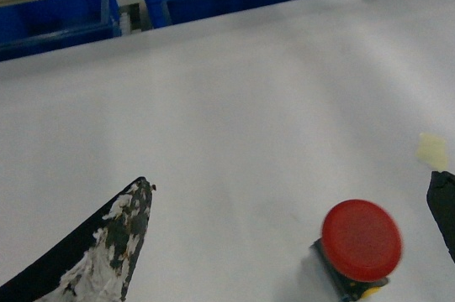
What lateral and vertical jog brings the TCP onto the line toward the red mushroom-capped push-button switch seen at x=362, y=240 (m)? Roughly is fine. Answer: You'd go 0.04 m to the right and 0.06 m down.
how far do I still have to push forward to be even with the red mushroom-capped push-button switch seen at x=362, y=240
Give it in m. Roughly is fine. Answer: 0.03 m forward.
